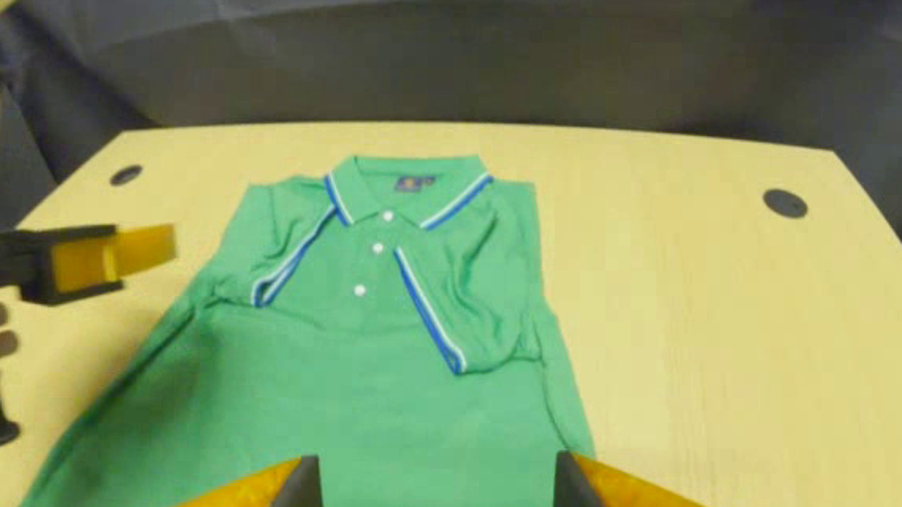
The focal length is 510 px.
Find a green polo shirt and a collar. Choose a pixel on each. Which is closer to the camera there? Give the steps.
Green polo shirt: at (354, 346), depth ≈ 37.4 cm
Collar: at (360, 190), depth ≈ 53.3 cm
Comparison: 37.4 < 53.3
Closer to the camera: green polo shirt
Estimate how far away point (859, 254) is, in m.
0.389
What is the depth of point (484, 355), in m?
0.346
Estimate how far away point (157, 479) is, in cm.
27.5
